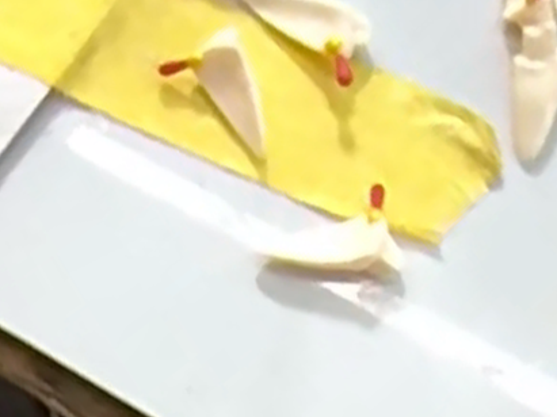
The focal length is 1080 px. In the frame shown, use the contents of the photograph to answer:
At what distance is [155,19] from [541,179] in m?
0.052

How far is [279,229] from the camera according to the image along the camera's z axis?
12.9cm

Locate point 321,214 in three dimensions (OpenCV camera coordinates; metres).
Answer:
(0.005, 0.001, 0.130)

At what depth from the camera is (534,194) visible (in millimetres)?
134

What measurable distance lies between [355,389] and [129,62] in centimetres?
4.9

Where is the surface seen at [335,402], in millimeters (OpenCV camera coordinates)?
(6, 22, 124)

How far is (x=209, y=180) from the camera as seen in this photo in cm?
13.1

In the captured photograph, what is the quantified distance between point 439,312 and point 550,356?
0.53 inches

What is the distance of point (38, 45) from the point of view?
0.133 m

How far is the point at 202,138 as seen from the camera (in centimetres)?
13.3

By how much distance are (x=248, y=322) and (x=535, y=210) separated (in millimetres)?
37

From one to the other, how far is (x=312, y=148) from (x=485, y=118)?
0.022 m

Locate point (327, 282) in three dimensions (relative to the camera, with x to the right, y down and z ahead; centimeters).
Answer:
(0.6, 0.9, 12.7)

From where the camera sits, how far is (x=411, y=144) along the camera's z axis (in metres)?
0.134

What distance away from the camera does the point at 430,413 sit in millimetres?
125

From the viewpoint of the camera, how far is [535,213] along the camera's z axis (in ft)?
0.436

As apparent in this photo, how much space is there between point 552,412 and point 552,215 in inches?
0.92

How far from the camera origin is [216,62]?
0.433 ft
